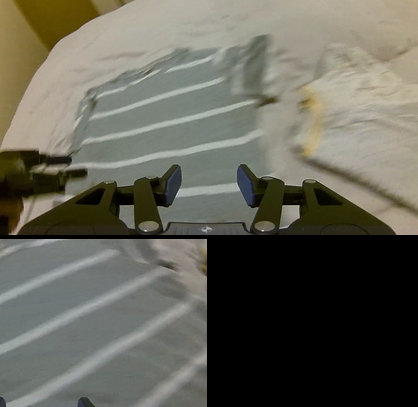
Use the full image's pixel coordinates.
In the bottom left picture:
(1) Between the spot at [67, 288] and the spot at [199, 259], which is nearer the lens?
Solution: the spot at [67, 288]
(2) Is the striped shirt at [34, 320] less than 20 centimeters out from the lens? Yes or no?
Solution: no
(3) How much distance separates the camera from the spot at [98, 321]?
Solution: 30 centimeters
(4) From this vantage point, how far off is the spot at [151, 398]?
Solution: 24 centimeters
(5) How far back from the lens is the spot at [46, 370]?
Solution: 25 centimeters
(6) If I'm looking through this camera, how far away is the spot at [49, 388]?
Solution: 23 centimeters
(7) Say the depth of the spot at [172, 255].
Solution: 41 centimeters
